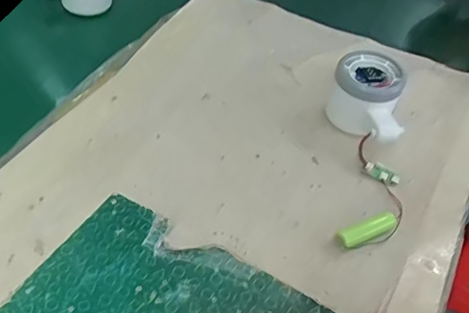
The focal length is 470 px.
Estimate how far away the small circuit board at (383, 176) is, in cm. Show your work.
Edges: (364, 165), (398, 183)
Physical size ≈ 3.2 cm
Apparent size = √((398 − 364)² + (183 − 165)²) = 38 px
Distance = focal length × physical size / apparent size = 470 × 3.2 / 38 = 39.6 cm
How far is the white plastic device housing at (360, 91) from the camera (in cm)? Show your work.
Edges: (365, 50), (365, 135)
Physical size ≈ 7.5 cm
Apparent size = 135 − 50 = 85 px
Distance = focal length × physical size / apparent size = 470 × 7.5 / 85 = 41.5 cm
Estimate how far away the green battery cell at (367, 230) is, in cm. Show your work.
Edges: (339, 243), (398, 218)
Physical size ≈ 4.7 cm
Apparent size = √((398 − 339)² + (243 − 218)²) = 64 px
Distance = focal length × physical size / apparent size = 470 × 4.7 / 64 = 34.5 cm
